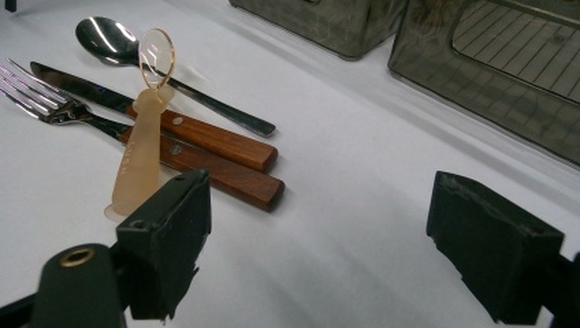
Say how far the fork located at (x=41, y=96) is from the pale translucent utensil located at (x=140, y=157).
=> 11.4 cm
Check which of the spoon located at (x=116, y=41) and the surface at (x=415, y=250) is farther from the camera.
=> The spoon located at (x=116, y=41)
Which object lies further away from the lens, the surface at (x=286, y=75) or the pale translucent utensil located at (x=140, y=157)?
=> The surface at (x=286, y=75)
